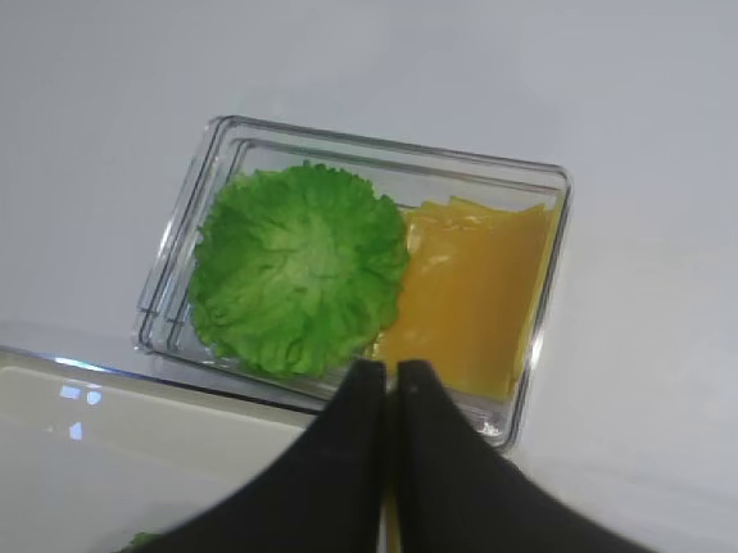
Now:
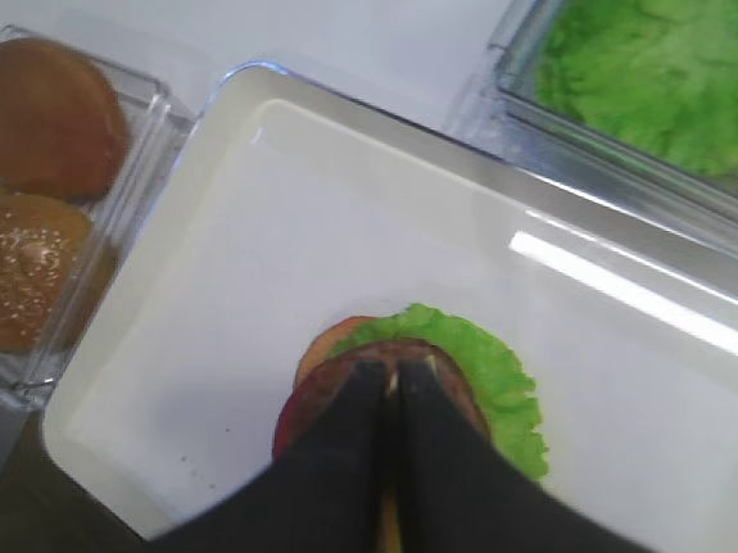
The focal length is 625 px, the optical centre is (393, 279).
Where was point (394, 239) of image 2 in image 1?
[126, 470]
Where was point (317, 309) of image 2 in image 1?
out of view
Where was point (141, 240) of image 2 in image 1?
out of view
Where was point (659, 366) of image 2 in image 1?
hidden
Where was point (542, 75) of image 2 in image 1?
[197, 315]
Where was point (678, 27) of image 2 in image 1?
[294, 254]
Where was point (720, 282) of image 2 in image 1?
hidden
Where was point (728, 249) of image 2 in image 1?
hidden
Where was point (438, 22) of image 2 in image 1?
[134, 271]
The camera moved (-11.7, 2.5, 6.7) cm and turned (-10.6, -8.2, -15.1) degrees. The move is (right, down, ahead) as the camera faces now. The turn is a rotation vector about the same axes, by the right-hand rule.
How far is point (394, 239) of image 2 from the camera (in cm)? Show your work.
In image 1: (126, 470)
Lens distortion: small
Corrected for the turn = (126, 470) rotated by (10.6, 8.2, 15.1) degrees = (209, 286)
Shift in x = 209 - 394 = -185 px
Pixels from centre = 209 - 393 = -184 px
Depth = (focal length · move right - pixels from centre · move ahead) / shift = (625 · (-11.7) - (-184) · 6.7) / (-185) = (-7312.5 - (-1232.8)) / (-185) = -6079.7 / (-185) = 32.9 cm
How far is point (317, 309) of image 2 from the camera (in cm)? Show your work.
In image 1: out of view, so can't triangulate
Depth ≈ 33.7 cm
